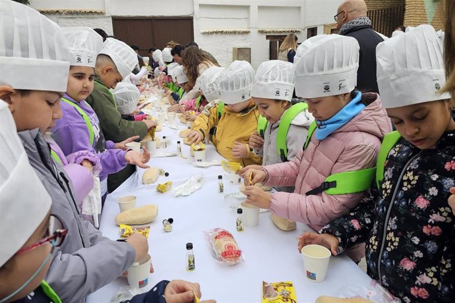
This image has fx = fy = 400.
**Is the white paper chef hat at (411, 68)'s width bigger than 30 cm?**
no

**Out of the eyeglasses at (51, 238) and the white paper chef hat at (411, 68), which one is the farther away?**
the white paper chef hat

